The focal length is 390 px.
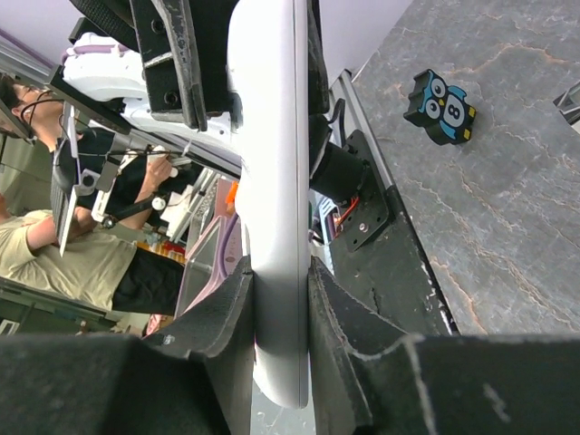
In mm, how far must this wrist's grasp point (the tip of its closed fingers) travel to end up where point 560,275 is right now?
208

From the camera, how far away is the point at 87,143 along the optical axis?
2.391 ft

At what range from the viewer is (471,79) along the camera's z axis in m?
0.41

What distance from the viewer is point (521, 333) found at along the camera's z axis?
0.26 m

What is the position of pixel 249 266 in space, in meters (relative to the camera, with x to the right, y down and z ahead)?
(-0.013, 0.016, 0.125)

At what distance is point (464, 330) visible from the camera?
298mm

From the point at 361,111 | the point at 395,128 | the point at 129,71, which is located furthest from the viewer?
the point at 361,111

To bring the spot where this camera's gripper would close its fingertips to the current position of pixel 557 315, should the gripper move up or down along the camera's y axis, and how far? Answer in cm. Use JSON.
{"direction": "down", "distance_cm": 4.4}

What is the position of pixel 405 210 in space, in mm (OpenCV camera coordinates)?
(123, -7, 417)

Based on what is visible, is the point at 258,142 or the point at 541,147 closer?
the point at 258,142

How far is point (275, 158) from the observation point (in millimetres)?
114

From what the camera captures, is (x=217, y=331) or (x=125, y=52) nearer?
(x=217, y=331)

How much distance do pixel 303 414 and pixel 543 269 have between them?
0.915 feet

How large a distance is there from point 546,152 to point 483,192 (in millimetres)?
56

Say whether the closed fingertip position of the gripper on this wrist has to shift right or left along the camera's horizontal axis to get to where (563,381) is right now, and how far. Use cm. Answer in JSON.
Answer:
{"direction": "right", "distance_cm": 2.5}

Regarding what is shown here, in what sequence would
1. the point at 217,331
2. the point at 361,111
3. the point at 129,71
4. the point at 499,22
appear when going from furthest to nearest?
the point at 361,111
the point at 499,22
the point at 129,71
the point at 217,331

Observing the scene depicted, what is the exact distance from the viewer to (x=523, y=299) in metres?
0.27

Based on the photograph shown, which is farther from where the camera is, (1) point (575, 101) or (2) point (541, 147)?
(2) point (541, 147)

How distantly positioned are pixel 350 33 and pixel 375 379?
719mm

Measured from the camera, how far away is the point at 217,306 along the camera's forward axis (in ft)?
0.31

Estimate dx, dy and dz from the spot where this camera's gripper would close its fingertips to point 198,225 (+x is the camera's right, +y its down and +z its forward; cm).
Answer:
(-25.3, 0.4, 94.1)

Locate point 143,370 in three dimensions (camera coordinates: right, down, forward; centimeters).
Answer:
(-1.4, 1.5, 3.8)

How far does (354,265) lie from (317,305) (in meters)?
0.36

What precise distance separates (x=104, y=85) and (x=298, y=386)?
413mm

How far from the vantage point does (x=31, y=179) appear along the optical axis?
4751 mm

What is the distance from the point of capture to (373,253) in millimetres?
425

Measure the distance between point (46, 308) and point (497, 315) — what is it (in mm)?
5396
